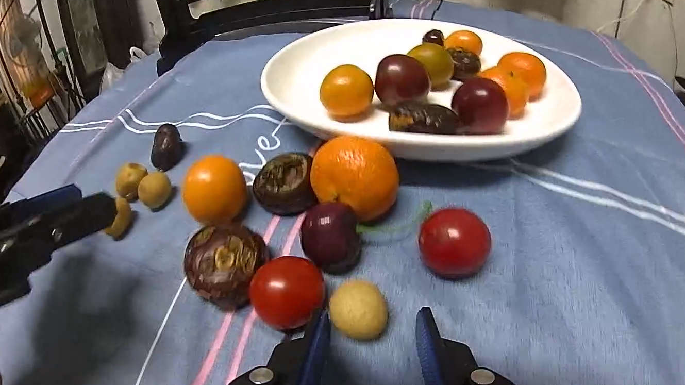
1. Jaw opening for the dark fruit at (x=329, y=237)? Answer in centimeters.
About 2.5 centimeters across.
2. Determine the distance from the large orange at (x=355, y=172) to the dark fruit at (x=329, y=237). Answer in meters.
The distance is about 0.032 meters.
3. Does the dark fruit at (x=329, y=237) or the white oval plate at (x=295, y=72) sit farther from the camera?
My answer is the white oval plate.
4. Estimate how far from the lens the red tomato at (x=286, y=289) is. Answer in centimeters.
It's 11.5 centimeters away.
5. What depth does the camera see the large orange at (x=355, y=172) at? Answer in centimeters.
14.0 centimeters from the camera.
